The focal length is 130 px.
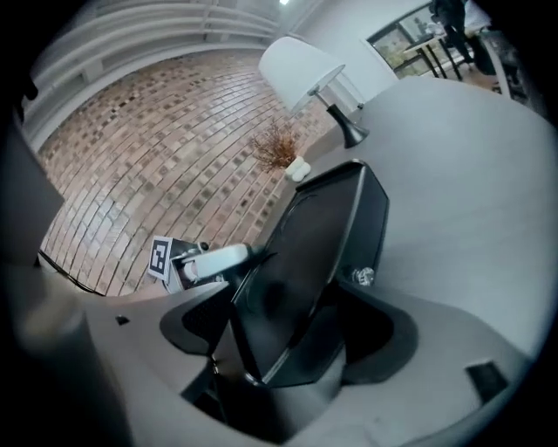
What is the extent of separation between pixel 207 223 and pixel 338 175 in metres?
0.591

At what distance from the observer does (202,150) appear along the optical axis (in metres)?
0.605

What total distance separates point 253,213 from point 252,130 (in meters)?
0.598

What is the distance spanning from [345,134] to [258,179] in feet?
1.735

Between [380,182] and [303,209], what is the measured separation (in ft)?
0.486

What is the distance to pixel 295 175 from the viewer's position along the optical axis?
53.2 centimetres

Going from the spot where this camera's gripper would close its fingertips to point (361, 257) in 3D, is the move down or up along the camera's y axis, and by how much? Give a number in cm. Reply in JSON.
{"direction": "up", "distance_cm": 2.1}

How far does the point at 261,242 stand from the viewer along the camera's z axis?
48.3cm

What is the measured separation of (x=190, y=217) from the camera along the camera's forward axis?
0.537m

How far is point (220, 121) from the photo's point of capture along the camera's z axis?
2.230ft

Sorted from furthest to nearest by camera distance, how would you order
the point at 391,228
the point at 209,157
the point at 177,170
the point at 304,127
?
the point at 304,127 → the point at 209,157 → the point at 177,170 → the point at 391,228

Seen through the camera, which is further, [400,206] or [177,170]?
[177,170]

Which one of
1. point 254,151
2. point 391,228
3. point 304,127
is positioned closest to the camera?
point 391,228

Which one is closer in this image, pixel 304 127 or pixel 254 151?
pixel 254 151

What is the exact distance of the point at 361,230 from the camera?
0.356 feet

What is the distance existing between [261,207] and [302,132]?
899mm

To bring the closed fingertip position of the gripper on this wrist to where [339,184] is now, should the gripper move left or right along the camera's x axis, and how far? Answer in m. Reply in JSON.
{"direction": "right", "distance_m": 0.081}

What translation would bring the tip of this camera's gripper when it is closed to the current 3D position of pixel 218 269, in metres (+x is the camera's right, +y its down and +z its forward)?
(-0.065, 0.003, 0.034)

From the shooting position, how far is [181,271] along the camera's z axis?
0.156 m

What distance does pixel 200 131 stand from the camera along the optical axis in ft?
1.994

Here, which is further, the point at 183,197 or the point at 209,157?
the point at 209,157

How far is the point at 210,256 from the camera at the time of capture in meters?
0.145

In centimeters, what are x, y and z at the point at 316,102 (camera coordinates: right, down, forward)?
(50.7, -167.1, 143.0)

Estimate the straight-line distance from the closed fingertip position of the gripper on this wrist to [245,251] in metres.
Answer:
0.054

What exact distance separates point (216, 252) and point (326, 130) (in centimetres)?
176.7

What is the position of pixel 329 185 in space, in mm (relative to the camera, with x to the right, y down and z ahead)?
(68, -50, 171)

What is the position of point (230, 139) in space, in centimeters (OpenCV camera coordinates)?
(-30.1, -50.7, 70.1)
